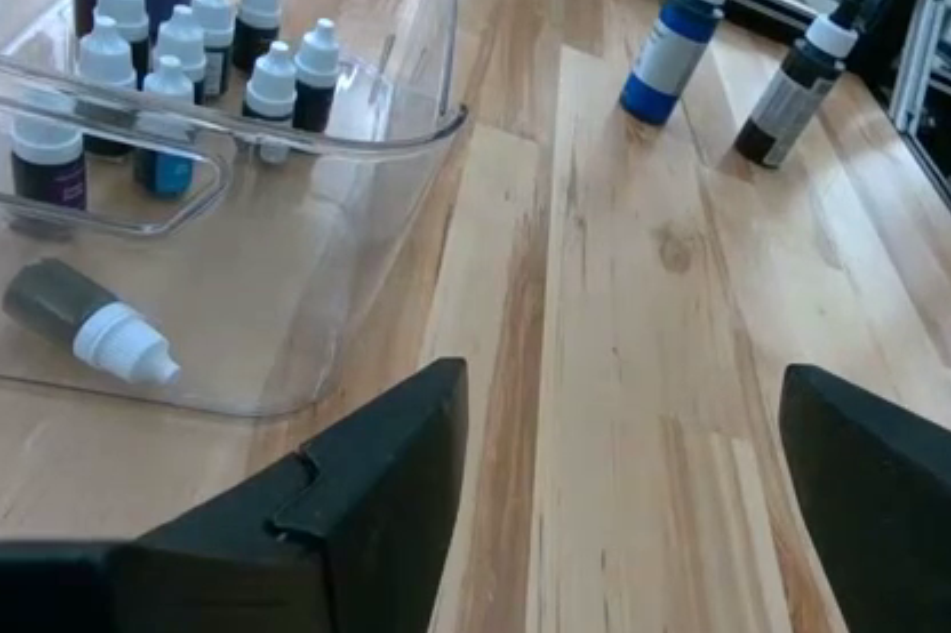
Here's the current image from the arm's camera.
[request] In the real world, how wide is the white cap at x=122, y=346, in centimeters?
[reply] 1.6 centimeters
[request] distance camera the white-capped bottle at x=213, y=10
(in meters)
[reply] 0.290 meters
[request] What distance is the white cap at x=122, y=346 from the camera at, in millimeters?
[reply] 194 millimeters
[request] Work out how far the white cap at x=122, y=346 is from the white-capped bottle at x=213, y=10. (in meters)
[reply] 0.158 meters
